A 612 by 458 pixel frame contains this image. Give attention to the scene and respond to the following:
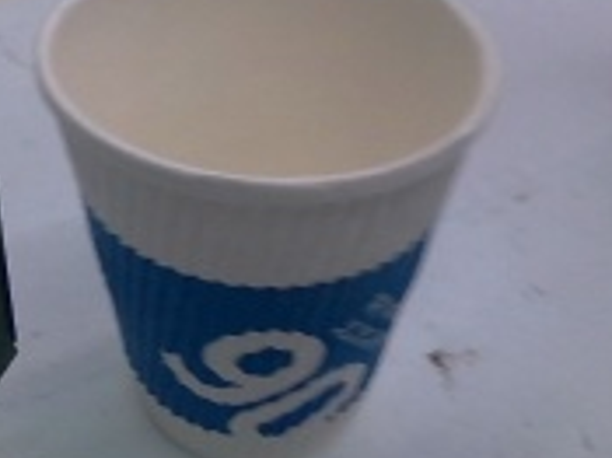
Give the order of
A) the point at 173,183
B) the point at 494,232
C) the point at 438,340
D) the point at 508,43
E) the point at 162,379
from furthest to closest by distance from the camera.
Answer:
the point at 508,43
the point at 494,232
the point at 438,340
the point at 162,379
the point at 173,183

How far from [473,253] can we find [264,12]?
0.349 feet

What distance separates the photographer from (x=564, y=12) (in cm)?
35.2

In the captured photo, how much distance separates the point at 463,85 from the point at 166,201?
6.0 cm

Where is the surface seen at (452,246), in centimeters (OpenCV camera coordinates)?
(4.4, 0.5, 23.3)

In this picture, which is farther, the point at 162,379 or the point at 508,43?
the point at 508,43

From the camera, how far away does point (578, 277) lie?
0.227 m

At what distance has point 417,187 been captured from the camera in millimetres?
120

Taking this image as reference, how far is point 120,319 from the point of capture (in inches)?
6.06

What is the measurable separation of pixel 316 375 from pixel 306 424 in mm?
20

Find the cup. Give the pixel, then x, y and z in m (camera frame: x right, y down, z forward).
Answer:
(267, 215), at (-0.006, -0.002, 0.111)

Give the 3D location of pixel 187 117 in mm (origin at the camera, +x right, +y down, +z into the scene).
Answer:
(-26, -25, 166)

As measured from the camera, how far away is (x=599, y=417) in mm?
192

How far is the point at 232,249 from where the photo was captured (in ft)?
0.385

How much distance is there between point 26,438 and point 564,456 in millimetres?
126

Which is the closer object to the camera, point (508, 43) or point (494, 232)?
point (494, 232)

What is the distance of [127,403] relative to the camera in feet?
0.602

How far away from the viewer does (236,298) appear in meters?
0.126
